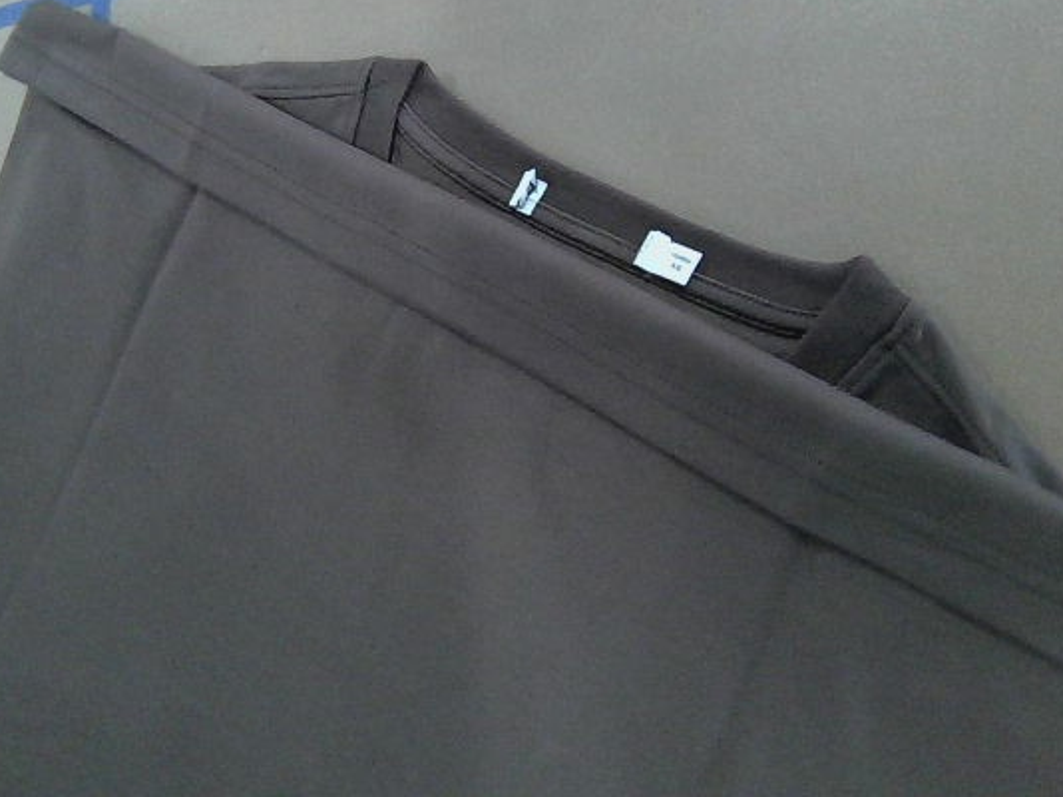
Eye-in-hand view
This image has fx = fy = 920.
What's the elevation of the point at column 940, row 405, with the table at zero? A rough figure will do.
0 cm
